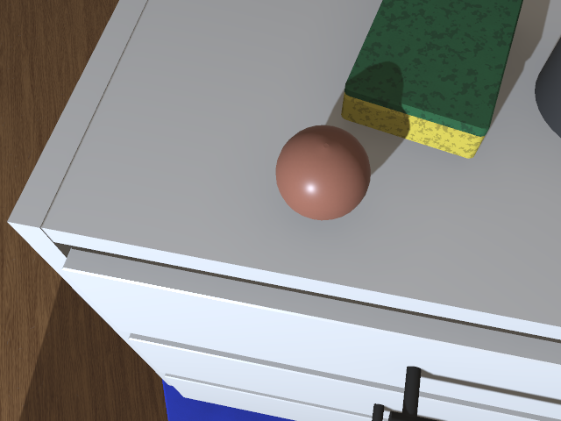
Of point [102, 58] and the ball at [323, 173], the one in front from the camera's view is the ball at [323, 173].
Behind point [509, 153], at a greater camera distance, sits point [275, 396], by 0.21 m.
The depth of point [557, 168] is 0.27 m.
